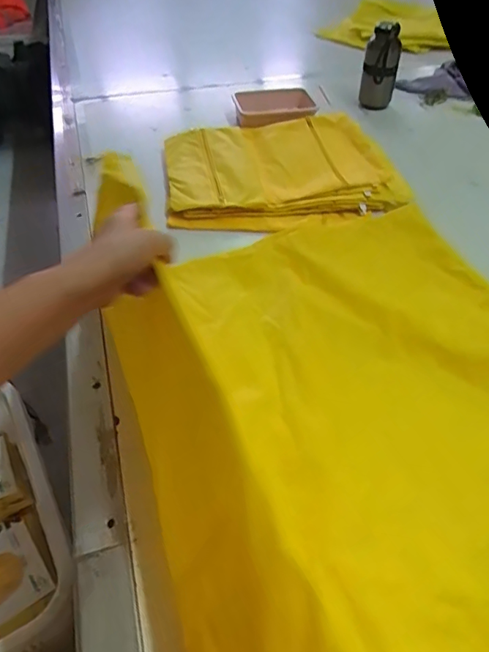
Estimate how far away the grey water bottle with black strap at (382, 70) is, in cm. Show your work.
Endpoints: (389, 21), (372, 110)
Actual size ≈ 21.5 cm
Apparent size = √((389 - 372)² + (110 - 21)²) = 91 px
Focal length ≈ 490 px
Depth = focal length × actual size / apparent size = 490 × 21.5 / 91 = 115.8 cm
